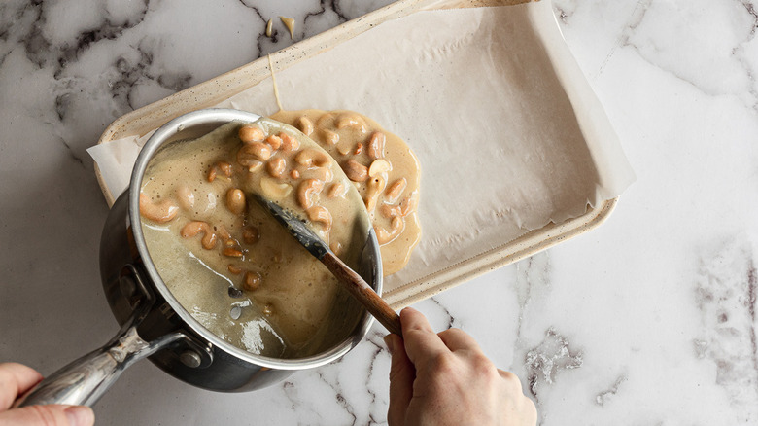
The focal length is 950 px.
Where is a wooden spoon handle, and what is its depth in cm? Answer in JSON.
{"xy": [363, 293], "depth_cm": 61.5}
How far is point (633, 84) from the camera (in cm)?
83.5
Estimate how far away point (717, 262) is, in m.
0.839
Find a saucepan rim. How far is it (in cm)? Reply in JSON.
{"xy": [163, 289], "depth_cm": 56.1}
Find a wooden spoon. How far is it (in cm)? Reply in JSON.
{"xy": [336, 266], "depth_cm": 63.3}
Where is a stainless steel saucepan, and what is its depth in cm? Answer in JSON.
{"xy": [170, 319], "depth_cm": 56.1}
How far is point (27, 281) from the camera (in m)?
0.735
